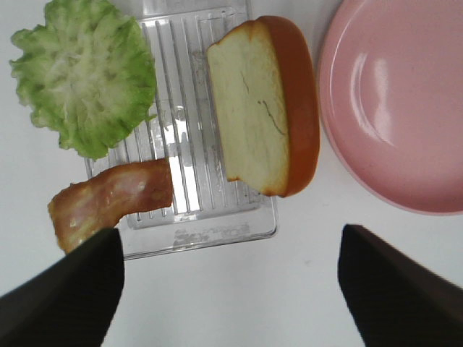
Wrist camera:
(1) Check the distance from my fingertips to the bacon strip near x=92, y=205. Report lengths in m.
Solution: 0.161m
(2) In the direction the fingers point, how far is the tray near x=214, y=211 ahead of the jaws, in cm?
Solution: 17.5cm
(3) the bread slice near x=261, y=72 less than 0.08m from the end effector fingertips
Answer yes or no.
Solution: no
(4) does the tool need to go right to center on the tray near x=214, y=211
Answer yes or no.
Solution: no
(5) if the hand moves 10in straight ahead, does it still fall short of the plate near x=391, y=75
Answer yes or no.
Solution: no
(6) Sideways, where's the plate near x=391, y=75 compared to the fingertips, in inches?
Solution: 5.4in to the right
